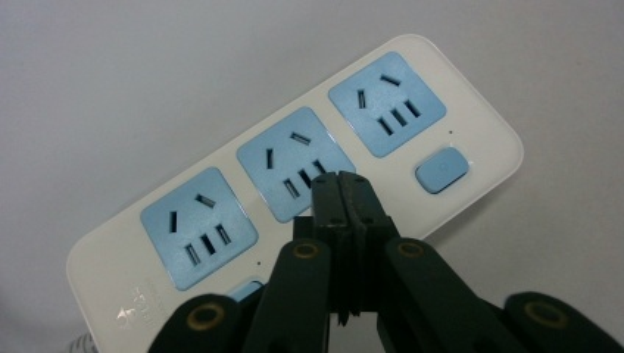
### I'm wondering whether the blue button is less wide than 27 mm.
yes

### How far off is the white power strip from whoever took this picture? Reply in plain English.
I'd estimate 120 mm.

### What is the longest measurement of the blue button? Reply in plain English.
I'd guess 18 mm.

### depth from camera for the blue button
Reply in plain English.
Its depth is about 114 mm.

